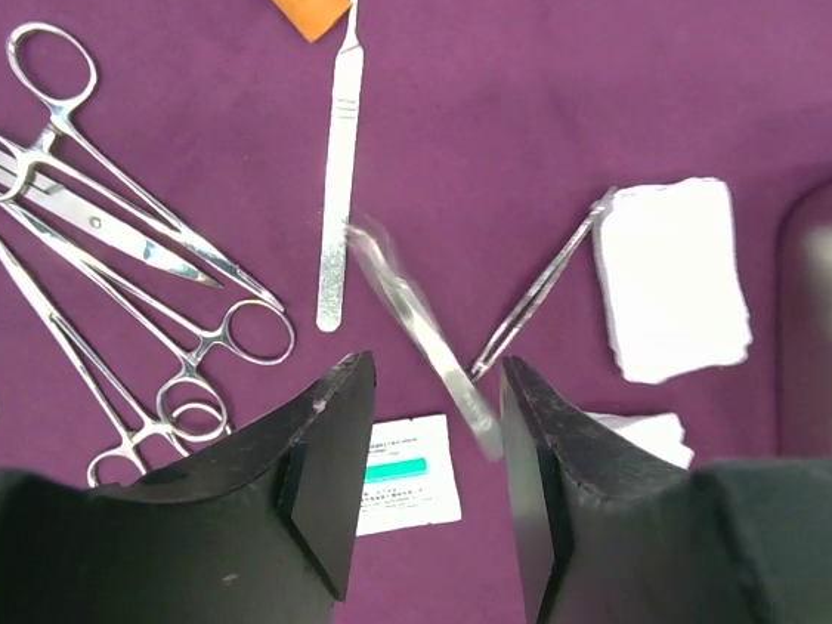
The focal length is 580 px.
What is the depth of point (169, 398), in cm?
22.6
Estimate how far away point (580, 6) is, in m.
0.202
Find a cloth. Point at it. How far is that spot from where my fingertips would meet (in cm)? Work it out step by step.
Where the fingertips would meet: pixel (435, 365), depth ~ 14.9 cm
Cloth: pixel (665, 238), depth ~ 20.9 cm
Forward = object depth - fingertip depth = 20.9 - 14.9 = 6.0 cm
Right of the fingertips ~ 8.1 cm
Down from the fingertips ~ -3.9 cm
Total distance = sqrt(forward**2 + right**2 + down**2) = sqrt(6.0**2 + 8.1**2 + (-3.9)**2) = 10.8 cm
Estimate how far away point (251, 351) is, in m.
0.224
